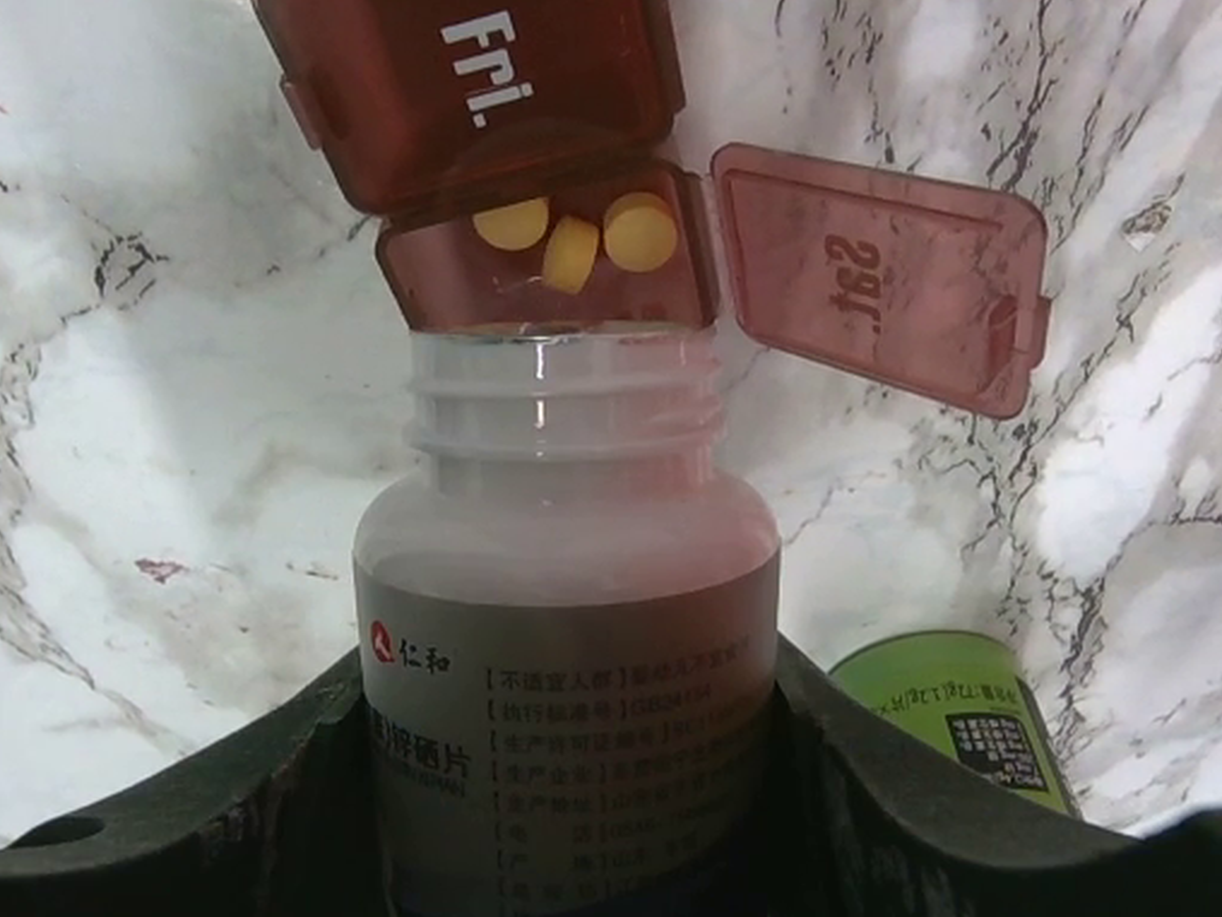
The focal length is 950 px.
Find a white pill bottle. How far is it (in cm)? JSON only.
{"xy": [568, 581], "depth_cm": 9.2}
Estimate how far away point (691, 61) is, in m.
0.120
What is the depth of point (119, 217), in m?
0.132
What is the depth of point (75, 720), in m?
0.222
